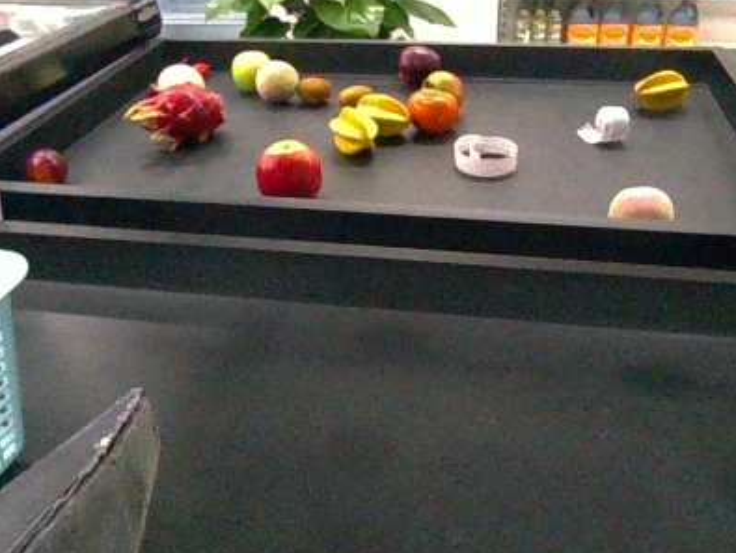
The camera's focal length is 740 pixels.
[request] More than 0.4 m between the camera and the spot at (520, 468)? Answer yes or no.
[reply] Yes
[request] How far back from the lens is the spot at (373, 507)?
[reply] 0.627 m
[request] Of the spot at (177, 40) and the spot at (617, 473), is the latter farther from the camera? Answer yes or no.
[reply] No
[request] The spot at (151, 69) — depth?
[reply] 1.549 m
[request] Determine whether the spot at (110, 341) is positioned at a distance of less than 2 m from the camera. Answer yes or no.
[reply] Yes
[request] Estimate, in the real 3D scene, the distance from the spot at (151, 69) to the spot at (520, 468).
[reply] 1.230 m
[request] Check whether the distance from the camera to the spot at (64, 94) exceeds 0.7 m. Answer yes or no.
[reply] Yes
